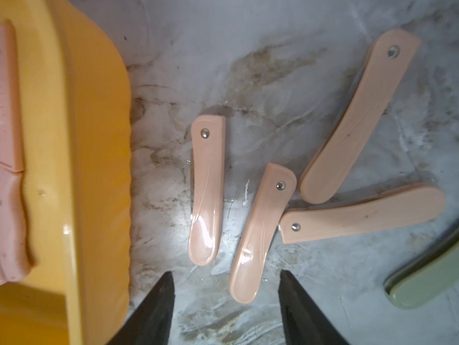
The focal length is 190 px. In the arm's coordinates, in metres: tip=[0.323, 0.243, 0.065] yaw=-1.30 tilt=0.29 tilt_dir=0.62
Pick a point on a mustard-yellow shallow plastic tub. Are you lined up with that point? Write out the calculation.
Mustard-yellow shallow plastic tub: pixel (68, 304)
Going straight down, the gripper lands at: (236, 231)
Error right in the image: about -0.066 m
Error up in the image: about 0.000 m
Image right, in the arm's axes = (cos(yaw), sin(yaw)) = (cos(-1.30), sin(-1.30)) = (0.267, -0.964)
Image up, in the arm's axes = (-sin(yaw), cos(yaw)) = (0.964, 0.267)
Move = error right * image right + error up * image up = -0.066 * (0.267, -0.964) + 0.000 * (0.964, 0.267) = (-0.018, 0.064) m
New position = tip + move = (0.323, 0.243) + (-0.018, 0.064) = (0.305, 0.307) m
Length of the move = sqrt((-0.018)^2 + 0.064^2) = 0.066 m
Lined up (within 0.02 m)? 0.066 >= 0.02, so no
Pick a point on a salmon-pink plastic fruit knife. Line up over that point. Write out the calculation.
Salmon-pink plastic fruit knife: pixel (209, 125)
Going straight down, the gripper lands at: (236, 231)
Error right in the image: about -0.017 m
Error up in the image: about 0.071 m
Image right, in the arm's axes = (cos(yaw), sin(yaw)) = (cos(-1.30), sin(-1.30)) = (0.267, -0.964)
Image up, in the arm's axes = (-sin(yaw), cos(yaw)) = (0.964, 0.267)
Move = error right * image right + error up * image up = -0.017 * (0.267, -0.964) + 0.071 * (0.964, 0.267) = (0.064, 0.035) m
New position = tip + move = (0.323, 0.243) + (0.064, 0.035) = (0.387, 0.278) m
Length of the move = sqrt(0.064^2 + 0.035^2) = 0.073 m
Lined up before moving (within 0.02 m)? 0.073 >= 0.02, so no
